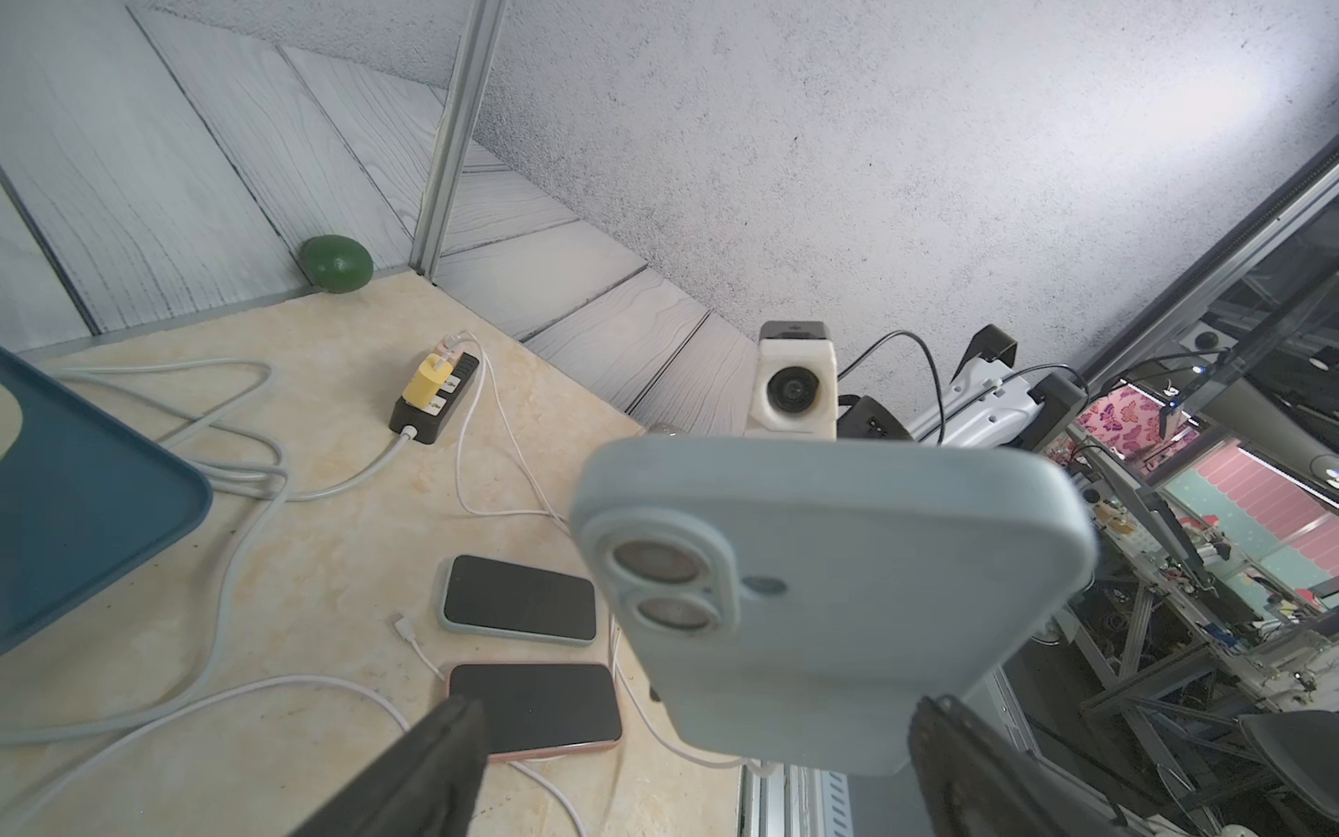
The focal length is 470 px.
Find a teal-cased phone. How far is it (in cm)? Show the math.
Pixel: (518, 599)
Edges: (435, 590), (596, 609)
Size in the image = sqrt((596 - 435)^2 + (609 - 590)^2) = 162 px
Actual size ≈ 15.0 cm
Distance from the camera = focal length * actual size / size in the image = 470 * 15.0 / 162 = 43.5 cm
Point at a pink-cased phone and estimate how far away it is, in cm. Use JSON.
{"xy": [535, 708], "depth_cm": 38.2}
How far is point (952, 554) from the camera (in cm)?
6.6
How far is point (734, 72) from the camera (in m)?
0.631
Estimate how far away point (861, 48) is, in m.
0.599
